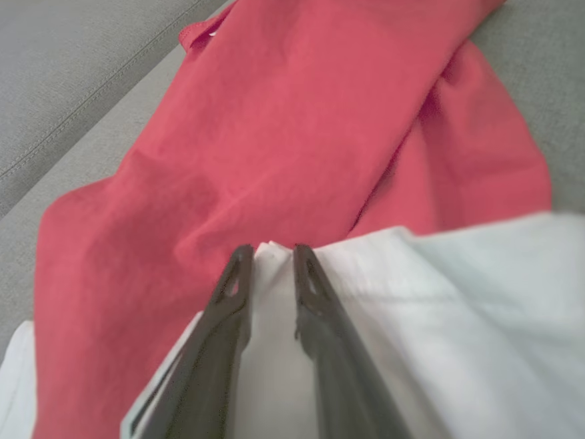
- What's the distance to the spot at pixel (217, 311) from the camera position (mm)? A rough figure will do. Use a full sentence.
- The spot at pixel (217, 311) sits 77 millimetres from the camera.
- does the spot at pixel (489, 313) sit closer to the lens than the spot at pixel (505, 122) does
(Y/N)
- Y.
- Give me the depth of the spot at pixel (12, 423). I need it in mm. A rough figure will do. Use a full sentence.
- Measured from the camera, the spot at pixel (12, 423) is 113 millimetres away.
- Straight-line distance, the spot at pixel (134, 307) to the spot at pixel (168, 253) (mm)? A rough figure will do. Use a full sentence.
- Going straight from the spot at pixel (134, 307) to the spot at pixel (168, 253) covers 20 millimetres.
